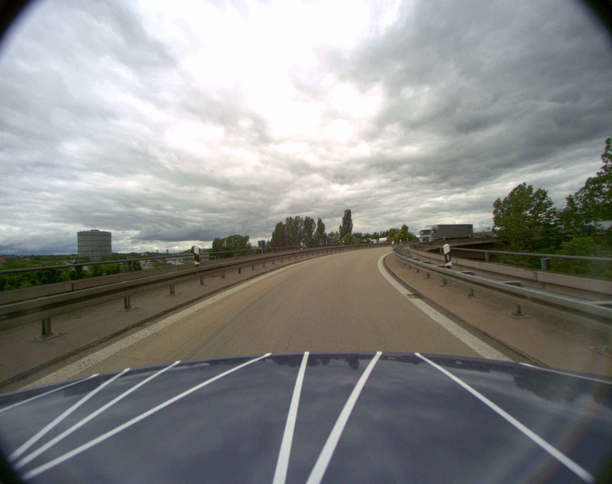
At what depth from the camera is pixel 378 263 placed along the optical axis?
1468 centimetres

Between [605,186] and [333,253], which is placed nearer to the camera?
[333,253]

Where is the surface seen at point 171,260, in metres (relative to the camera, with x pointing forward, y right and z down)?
(7.33, -4.62, 0.53)

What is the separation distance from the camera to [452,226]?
4605 centimetres

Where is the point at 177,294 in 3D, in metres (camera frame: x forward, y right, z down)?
(6.72, -4.04, 1.55)

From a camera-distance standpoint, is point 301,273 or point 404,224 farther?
point 404,224

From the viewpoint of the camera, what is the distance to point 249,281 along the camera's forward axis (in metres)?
8.82

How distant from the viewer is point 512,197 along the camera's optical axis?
47871mm

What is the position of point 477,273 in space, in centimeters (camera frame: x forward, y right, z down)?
(650, 516, 89)

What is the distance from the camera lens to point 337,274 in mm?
10580

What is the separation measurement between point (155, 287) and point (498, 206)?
6417 centimetres

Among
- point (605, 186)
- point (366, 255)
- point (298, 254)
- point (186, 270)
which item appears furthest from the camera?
point (605, 186)

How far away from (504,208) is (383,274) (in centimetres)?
5676

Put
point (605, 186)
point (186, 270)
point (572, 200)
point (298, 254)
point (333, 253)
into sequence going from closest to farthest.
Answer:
1. point (186, 270)
2. point (298, 254)
3. point (333, 253)
4. point (605, 186)
5. point (572, 200)

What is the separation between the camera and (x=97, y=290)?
494 centimetres

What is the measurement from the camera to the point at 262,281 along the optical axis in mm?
9055

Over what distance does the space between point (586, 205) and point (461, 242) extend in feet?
84.9

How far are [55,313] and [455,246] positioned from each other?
57.2 meters

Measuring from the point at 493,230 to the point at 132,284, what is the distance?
66.5 m

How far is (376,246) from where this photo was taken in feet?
130

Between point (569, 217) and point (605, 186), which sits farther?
point (569, 217)

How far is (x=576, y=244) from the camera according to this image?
28.9m

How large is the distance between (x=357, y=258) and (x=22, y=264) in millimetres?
48483
